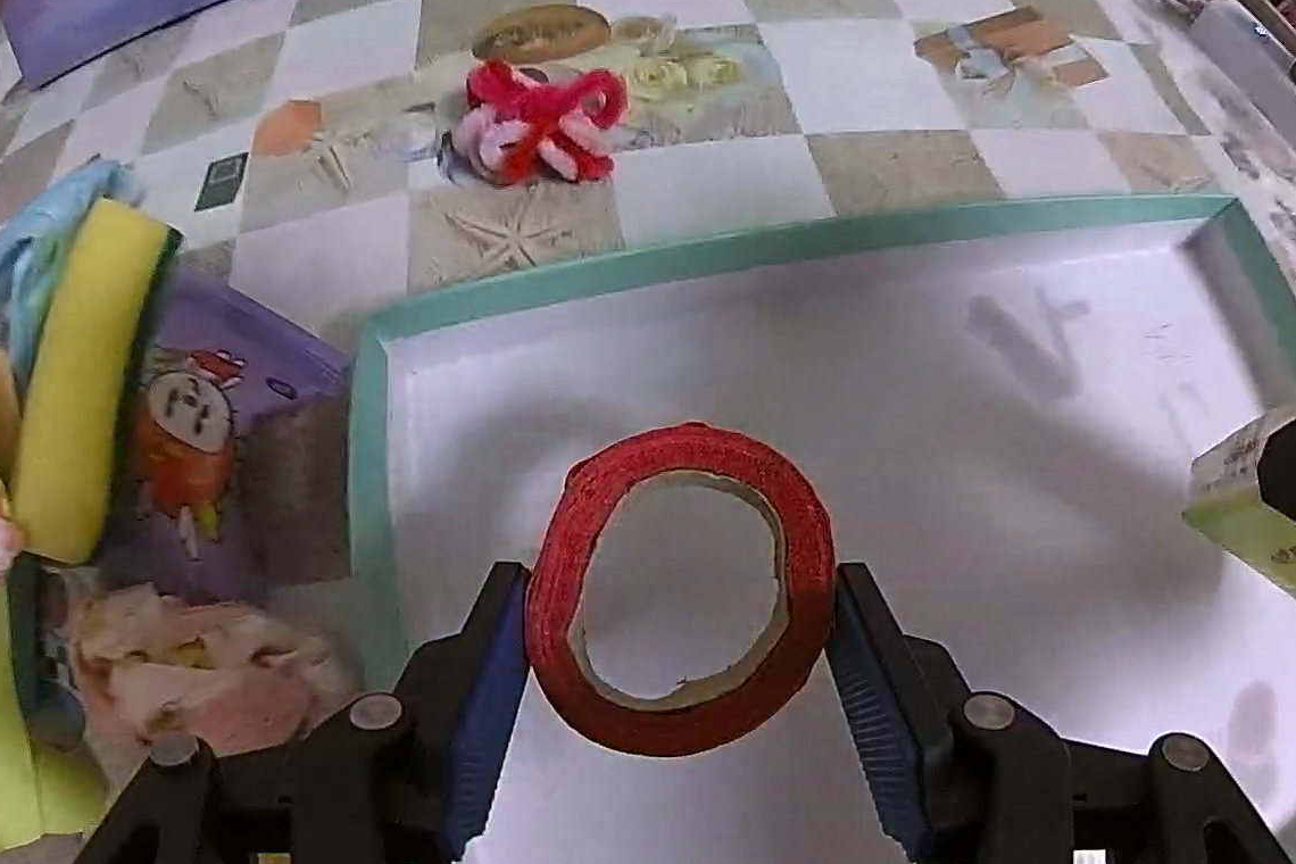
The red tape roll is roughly 5.0 centimeters across.
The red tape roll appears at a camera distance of 10.8 centimeters.
